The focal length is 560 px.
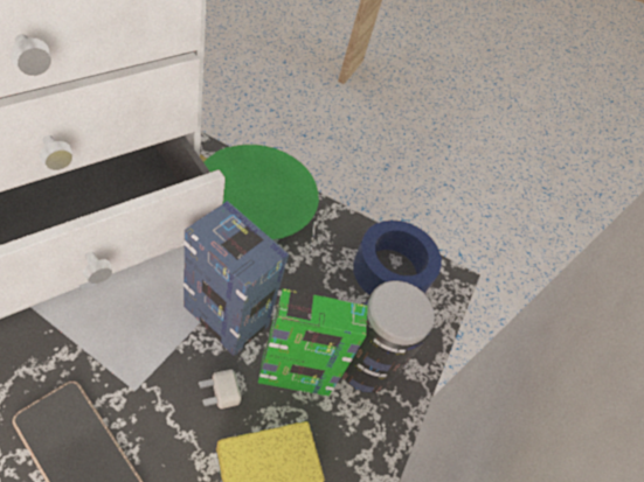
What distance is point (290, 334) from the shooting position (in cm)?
56.3

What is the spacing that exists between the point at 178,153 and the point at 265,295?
0.20 m

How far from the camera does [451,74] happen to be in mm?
2697

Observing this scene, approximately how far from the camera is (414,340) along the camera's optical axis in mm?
583

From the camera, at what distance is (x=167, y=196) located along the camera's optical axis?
0.55 metres

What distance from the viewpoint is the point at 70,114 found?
0.49m

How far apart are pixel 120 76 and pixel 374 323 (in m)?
0.34

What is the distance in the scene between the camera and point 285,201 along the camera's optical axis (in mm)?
843

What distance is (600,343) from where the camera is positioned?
1.806 feet

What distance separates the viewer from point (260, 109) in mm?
2290

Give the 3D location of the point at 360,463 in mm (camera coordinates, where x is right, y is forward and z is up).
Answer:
(44, 642, -256)

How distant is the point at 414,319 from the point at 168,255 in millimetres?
348

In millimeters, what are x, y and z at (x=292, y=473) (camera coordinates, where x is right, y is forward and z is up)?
(-31, 586, -245)

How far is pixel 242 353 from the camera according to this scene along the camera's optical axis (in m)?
0.69

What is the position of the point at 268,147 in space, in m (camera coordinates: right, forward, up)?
(-0.084, 0.874, 0.145)

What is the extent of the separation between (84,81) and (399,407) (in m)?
0.50
